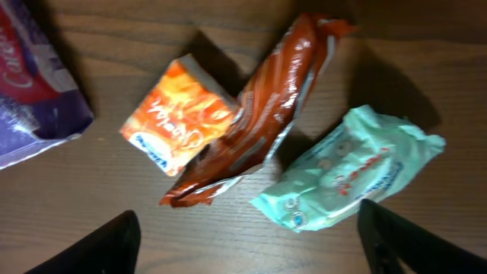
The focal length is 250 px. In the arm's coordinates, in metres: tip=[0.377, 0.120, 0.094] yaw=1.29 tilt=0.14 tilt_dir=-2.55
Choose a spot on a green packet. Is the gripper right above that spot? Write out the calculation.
Green packet: at (366, 160)
Going straight down, the gripper lands at: (253, 153)
Gap right in the picture ~ 0.066 m
Gap up in the picture ~ 0.005 m, ignoring height (the point only appears below the landing spot because of the viewpoint)
Picture right, in the arm's axes = (cos(yaw), sin(yaw)) = (cos(1.29), sin(1.29)) = (0.277, 0.961)
Picture up, in the arm's axes = (-sin(yaw), cos(yaw)) = (-0.961, 0.277)
Move = gap right * picture right + gap up * picture up = 0.066 * (0.277, 0.961) + 0.005 * (-0.961, 0.277) = (0.013, 0.065) m
Goal = tip + move = (0.377, 0.120) + (0.013, 0.065) = (0.390, 0.185) m
Distance to move = sqrt(0.013**2 + 0.065**2) = 0.066 m
Lined up (within 0.02 m)? 0.066 >= 0.02, so no
